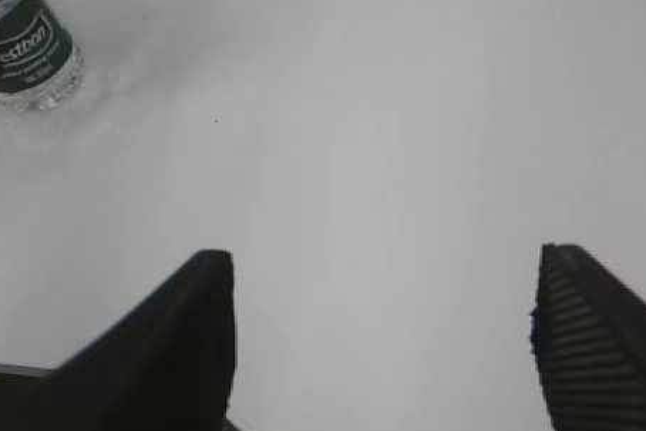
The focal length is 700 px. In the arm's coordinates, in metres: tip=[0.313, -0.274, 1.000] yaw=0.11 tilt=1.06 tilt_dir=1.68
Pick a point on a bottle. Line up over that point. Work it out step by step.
Bottle: pixel (0, 22)
Spot straight below the gripper: below the picture
Gap right in the picture ≈ -0.196 m
Gap up in the picture ≈ 0.223 m
Picture right, in the arm's axes = (cos(yaw), sin(yaw)) = (cos(0.11), sin(0.11)) = (0.994, 0.110)
Picture up, in the arm's axes = (-sin(yaw), cos(yaw)) = (-0.110, 0.994)
Move = gap right × picture right + gap up × picture up = -0.196 × (0.994, 0.110) + 0.223 × (-0.110, 0.994) = (-0.219, 0.200) m
Target = tip + move = (0.313, -0.274) + (-0.219, 0.200) = (0.094, -0.074) m
Distance to move = √((-0.219)² + 0.200²) = 0.297 m
Lined up to begin with (within 0.02 m)? 0.297 ≥ 0.02, so no
